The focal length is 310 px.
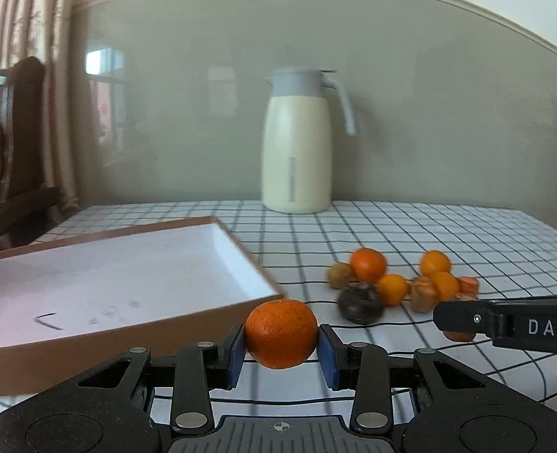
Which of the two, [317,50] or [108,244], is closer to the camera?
[108,244]

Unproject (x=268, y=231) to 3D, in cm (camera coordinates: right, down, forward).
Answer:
(-1.6, 0.8, 48.1)

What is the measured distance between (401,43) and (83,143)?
80.0 centimetres

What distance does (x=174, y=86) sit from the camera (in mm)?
617

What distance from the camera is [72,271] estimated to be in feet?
1.071

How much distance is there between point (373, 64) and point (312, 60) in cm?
13.8

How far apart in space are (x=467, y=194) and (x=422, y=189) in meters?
0.143

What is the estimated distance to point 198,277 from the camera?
0.328 metres

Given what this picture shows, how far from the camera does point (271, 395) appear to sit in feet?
0.590

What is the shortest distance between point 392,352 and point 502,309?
0.137 m

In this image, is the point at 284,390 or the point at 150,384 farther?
the point at 284,390

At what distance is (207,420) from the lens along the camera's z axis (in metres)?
0.057

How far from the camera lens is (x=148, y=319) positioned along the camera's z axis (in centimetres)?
25.2

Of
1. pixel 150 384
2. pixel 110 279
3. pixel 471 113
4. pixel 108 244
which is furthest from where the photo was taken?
pixel 471 113

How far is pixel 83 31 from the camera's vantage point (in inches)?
21.76

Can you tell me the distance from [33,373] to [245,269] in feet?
0.699

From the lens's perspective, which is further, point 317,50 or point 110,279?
point 317,50

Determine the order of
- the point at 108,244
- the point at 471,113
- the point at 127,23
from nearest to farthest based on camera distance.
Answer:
the point at 108,244
the point at 127,23
the point at 471,113

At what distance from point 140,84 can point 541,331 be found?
30.30 inches

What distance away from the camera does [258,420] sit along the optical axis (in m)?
0.058

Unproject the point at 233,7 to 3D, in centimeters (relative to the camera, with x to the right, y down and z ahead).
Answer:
(-10.1, -49.9, 56.6)

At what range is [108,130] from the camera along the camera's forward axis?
0.637 metres

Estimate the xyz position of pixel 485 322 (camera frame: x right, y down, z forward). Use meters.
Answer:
(0.093, 0.041, 0.111)
